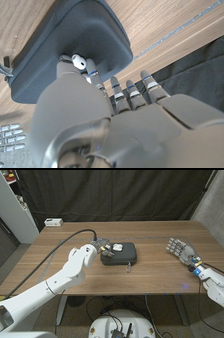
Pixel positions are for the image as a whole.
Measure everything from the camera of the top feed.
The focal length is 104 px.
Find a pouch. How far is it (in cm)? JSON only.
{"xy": [83, 32], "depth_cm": 12.0}
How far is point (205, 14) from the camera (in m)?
0.286
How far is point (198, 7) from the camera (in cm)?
25.4
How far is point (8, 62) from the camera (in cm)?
20.2
